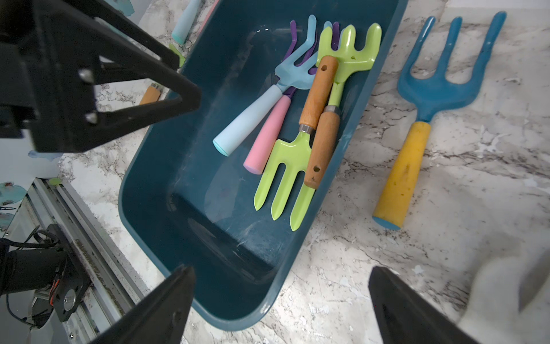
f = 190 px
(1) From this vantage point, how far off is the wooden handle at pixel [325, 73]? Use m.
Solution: about 0.213 metres
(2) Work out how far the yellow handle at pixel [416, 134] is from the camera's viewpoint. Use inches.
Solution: about 7.3 inches
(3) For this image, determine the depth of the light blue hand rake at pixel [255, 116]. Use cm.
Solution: about 22.3 centimetres
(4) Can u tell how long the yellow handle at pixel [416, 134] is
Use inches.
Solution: about 4.0 inches
